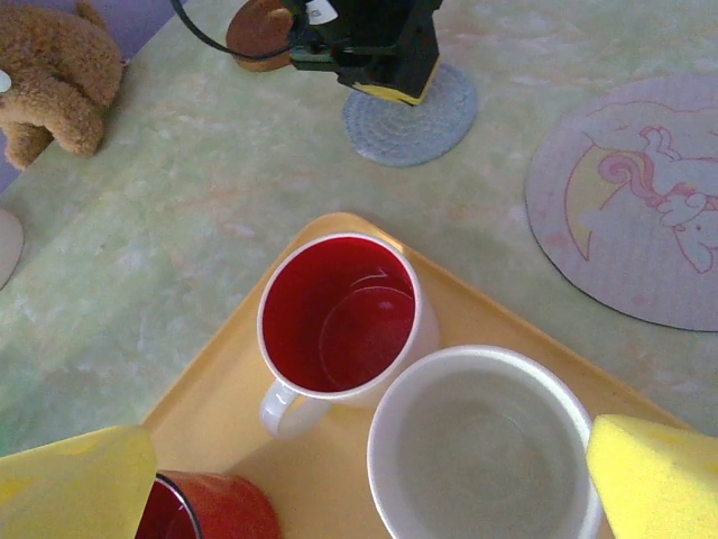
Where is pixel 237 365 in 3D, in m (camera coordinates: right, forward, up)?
(-0.088, 0.309, -0.067)

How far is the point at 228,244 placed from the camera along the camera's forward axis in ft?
1.170

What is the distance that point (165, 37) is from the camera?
49.9 cm

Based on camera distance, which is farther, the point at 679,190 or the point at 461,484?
the point at 679,190

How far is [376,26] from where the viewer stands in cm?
25.3

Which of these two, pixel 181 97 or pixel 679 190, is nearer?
pixel 679 190

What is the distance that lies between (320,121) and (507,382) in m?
0.281

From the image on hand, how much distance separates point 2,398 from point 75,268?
12.1 cm

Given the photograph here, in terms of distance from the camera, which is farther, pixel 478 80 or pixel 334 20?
pixel 478 80

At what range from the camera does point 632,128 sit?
291 mm

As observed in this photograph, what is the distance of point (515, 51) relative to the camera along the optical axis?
34.5cm

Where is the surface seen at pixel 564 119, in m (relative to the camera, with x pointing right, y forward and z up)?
(0.144, 0.309, 0.107)

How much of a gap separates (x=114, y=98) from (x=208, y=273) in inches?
10.99

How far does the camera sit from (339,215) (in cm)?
31.8

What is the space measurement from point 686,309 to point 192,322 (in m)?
0.328

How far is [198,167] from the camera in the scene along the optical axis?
401 mm

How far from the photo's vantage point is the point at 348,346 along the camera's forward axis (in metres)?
0.282

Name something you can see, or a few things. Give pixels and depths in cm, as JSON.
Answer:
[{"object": "coaster", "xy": [415, 118], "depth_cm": 34.5}, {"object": "white cup", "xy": [482, 449], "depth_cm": 23.8}, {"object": "yellow tray", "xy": [202, 393], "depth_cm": 30.8}]
